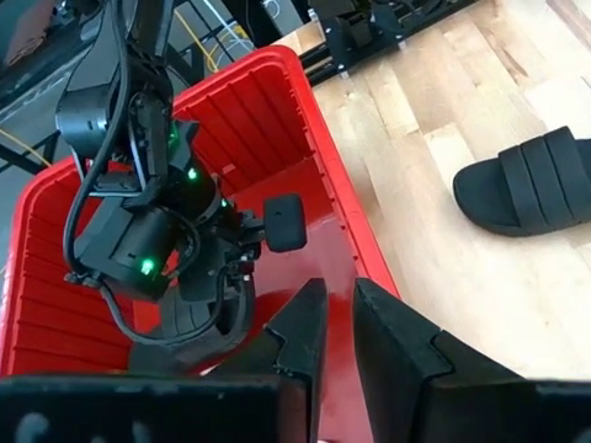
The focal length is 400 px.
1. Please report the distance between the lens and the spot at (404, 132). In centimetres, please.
Roughly 60.9 centimetres.
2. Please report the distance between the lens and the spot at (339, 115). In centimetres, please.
Roughly 68.4 centimetres.
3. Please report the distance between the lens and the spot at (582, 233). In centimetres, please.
Roughly 44.3 centimetres.
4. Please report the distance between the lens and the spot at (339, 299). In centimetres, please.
Roughly 53.8 centimetres.
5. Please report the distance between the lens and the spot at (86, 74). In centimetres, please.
Roughly 30.5 centimetres.
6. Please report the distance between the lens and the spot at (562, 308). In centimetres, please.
Roughly 42.3 centimetres.
